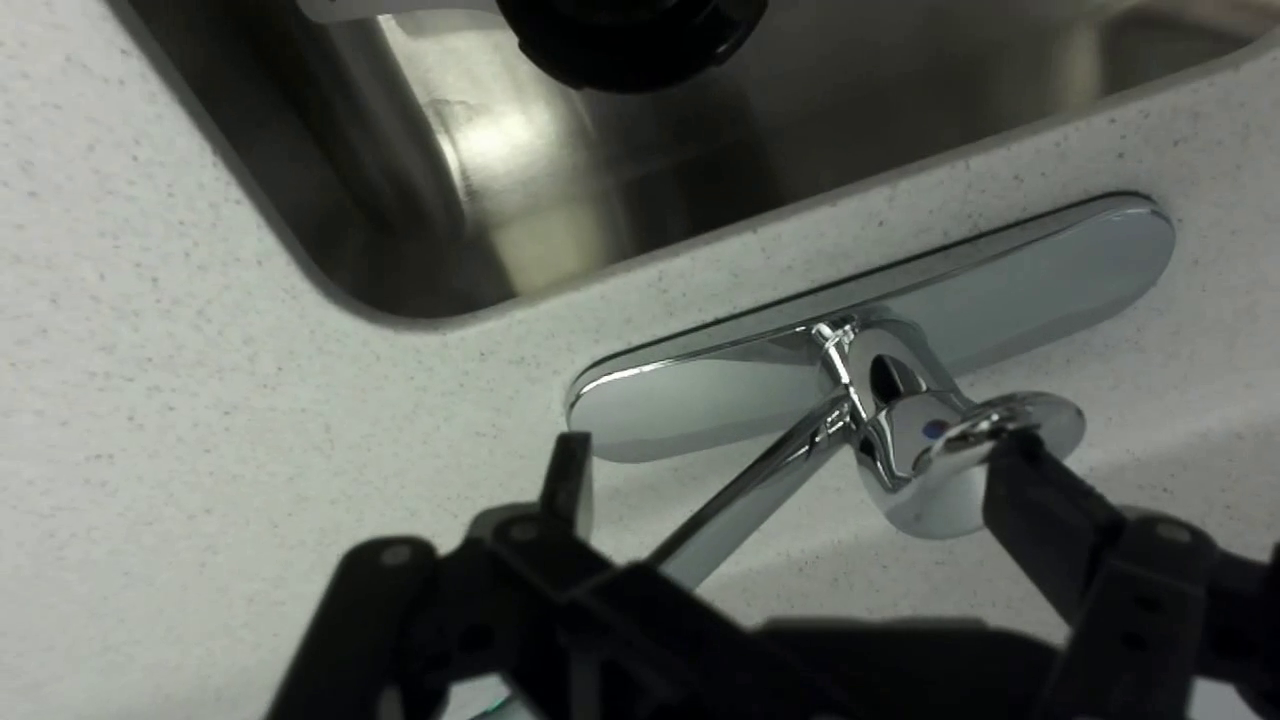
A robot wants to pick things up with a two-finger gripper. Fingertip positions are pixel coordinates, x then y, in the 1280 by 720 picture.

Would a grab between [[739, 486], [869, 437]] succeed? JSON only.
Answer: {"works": false, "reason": "slips"}

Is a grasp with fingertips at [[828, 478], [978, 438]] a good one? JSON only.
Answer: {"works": true}

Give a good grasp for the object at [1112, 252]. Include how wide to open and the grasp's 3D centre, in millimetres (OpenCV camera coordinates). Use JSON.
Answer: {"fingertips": [[803, 511], [1017, 421]], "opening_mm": 76, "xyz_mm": [89, 36, 248]}

